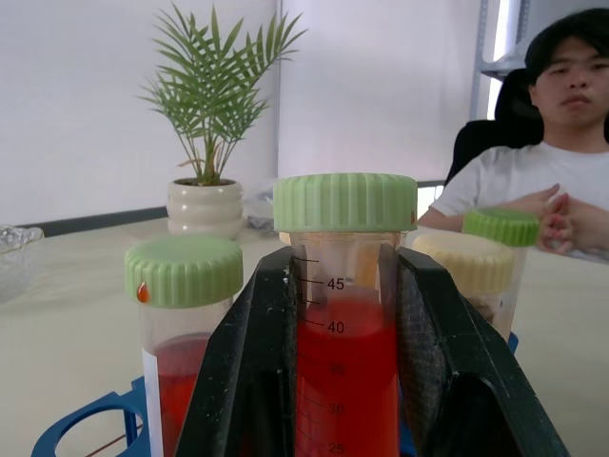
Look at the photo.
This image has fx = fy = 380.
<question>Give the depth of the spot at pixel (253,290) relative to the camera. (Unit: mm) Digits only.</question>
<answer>74</answer>
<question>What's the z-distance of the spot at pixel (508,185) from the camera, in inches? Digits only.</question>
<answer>34.1</answer>
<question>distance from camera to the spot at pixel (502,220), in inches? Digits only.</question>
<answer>6.9</answer>
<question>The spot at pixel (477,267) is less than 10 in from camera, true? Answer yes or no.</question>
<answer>Yes</answer>
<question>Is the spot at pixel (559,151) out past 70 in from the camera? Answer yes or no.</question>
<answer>No</answer>
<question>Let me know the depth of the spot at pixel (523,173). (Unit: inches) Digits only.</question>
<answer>33.8</answer>
